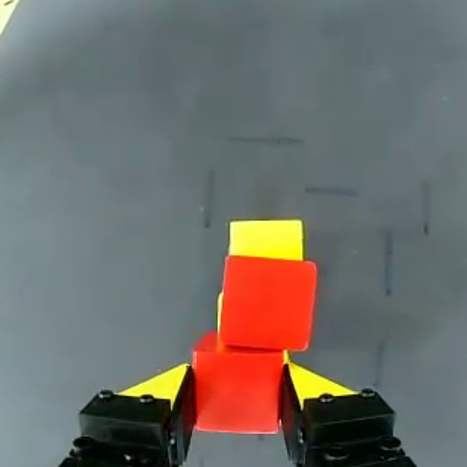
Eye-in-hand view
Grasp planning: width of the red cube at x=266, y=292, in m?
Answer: Close to 0.03 m.
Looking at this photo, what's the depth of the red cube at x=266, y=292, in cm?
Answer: It's 10 cm away.
